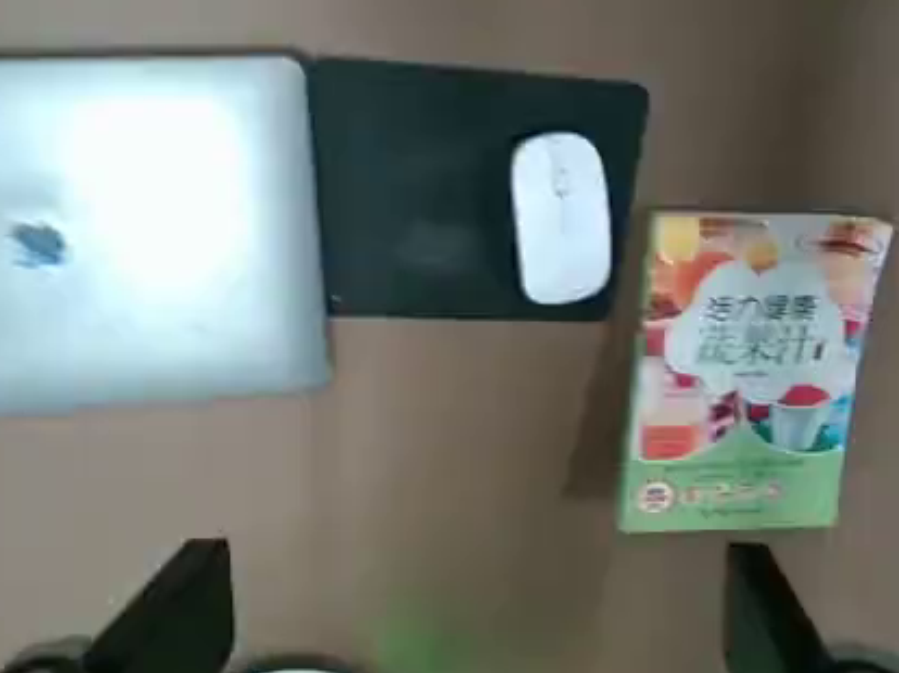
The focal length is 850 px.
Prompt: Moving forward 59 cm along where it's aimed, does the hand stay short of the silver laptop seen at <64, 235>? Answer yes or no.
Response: no

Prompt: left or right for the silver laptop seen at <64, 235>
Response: Horizontally, the silver laptop seen at <64, 235> is offset from the gripper to the left.

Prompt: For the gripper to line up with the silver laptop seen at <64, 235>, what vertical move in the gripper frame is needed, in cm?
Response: In the tool frame, the up-or-down offset from the tool line to the silver laptop seen at <64, 235> is 3.6 cm up.

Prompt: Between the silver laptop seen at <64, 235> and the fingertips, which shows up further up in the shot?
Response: In the shot, the silver laptop seen at <64, 235> appears further up.

